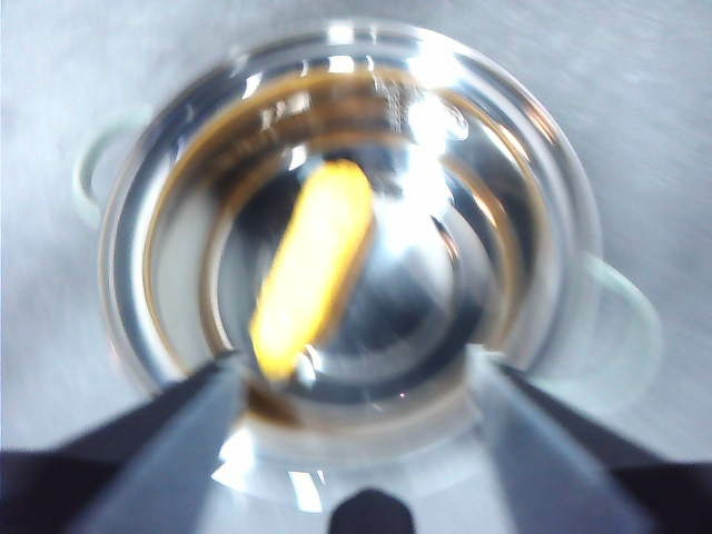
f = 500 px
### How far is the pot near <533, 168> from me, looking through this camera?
26.1 cm

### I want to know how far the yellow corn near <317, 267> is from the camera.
27.0 cm

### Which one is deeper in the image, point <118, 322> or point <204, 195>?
point <204, 195>

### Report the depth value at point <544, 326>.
24.4 cm

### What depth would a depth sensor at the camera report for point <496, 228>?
30.5 cm

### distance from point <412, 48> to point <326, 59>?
4.6 cm

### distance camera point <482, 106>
25.3 cm

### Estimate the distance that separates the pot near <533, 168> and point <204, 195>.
18.5 cm

